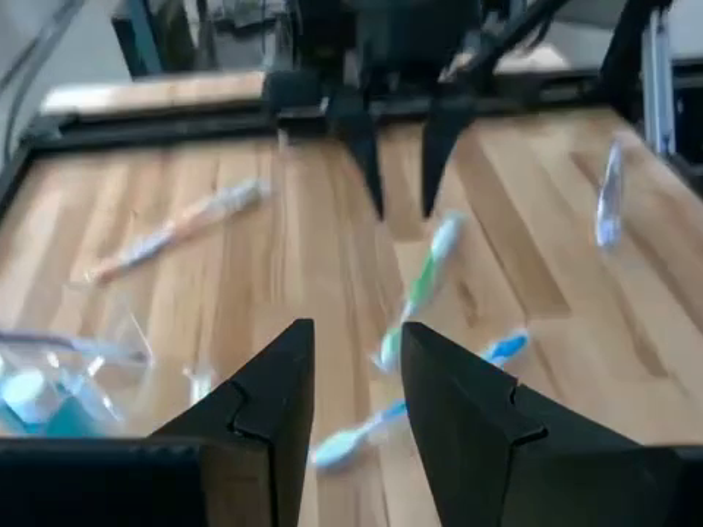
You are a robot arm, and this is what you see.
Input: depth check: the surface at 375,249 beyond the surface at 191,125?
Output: no
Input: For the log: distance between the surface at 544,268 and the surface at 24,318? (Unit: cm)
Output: 47 cm
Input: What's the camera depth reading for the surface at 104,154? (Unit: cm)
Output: 57 cm
